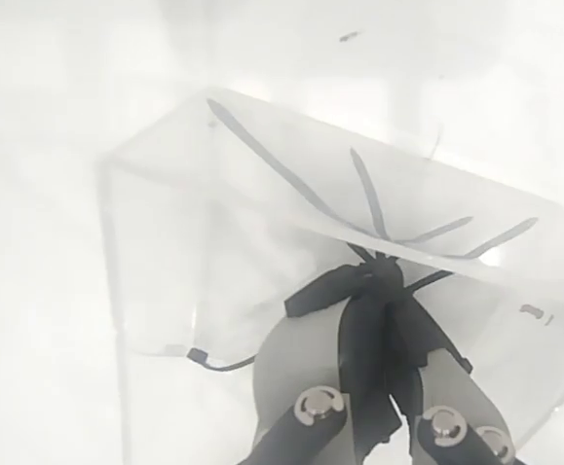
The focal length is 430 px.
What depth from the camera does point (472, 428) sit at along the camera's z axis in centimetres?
7.0

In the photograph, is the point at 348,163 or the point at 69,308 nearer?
the point at 348,163

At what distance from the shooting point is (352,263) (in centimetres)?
11.8

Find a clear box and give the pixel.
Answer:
[174, 260]

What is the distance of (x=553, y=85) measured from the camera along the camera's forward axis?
0.091 meters

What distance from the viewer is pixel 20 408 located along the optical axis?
188mm

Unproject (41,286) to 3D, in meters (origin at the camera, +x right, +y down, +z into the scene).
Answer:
(-0.069, 0.019, 0.151)

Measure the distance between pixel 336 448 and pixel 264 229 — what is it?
64 mm

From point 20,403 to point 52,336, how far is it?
45 mm

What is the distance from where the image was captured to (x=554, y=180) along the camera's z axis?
9.9cm

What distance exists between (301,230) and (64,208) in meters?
0.062

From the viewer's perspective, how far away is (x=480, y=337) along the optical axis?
127mm

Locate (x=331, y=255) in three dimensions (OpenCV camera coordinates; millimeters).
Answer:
(15, 7, 120)

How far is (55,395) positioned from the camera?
0.180m

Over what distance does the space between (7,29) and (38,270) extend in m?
0.065

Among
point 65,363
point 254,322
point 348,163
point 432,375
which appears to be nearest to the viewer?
point 432,375

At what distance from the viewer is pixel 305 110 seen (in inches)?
4.21

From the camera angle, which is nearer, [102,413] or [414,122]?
[414,122]
